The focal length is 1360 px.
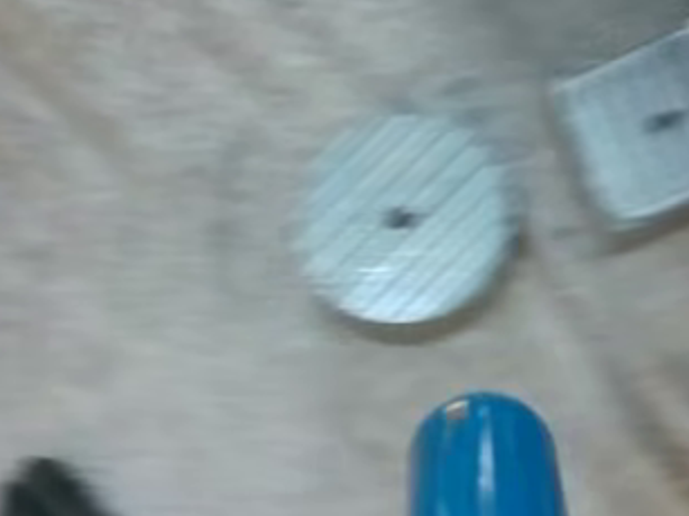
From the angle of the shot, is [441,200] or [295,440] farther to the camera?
[295,440]

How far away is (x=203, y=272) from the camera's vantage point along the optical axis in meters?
0.346

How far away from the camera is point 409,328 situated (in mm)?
334

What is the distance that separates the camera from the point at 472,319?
33.3cm

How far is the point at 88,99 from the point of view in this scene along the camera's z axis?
360mm

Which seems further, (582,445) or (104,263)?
(104,263)

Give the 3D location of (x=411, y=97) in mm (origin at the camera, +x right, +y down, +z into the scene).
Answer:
(17, -41, 348)

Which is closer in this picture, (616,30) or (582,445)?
(582,445)

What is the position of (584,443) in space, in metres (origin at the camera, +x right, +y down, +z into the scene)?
(0.058, 0.044, 0.323)

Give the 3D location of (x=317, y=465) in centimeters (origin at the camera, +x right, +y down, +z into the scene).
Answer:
(-0.7, 5.1, 33.1)

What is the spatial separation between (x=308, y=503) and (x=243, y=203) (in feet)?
0.255

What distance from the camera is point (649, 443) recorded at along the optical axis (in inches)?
12.65

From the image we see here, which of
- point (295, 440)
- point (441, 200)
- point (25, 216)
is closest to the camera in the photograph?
point (441, 200)

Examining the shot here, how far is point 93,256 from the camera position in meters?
0.350

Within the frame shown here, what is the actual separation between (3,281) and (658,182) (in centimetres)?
16.5

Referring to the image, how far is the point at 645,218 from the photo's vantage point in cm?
30.4

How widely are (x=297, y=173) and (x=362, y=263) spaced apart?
45 mm

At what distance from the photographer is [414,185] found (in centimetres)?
31.4

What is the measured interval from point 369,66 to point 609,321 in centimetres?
8.9

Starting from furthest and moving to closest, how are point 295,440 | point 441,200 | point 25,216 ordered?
1. point 25,216
2. point 295,440
3. point 441,200

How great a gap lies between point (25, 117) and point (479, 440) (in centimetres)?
24.9

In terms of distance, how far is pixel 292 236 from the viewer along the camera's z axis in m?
0.344
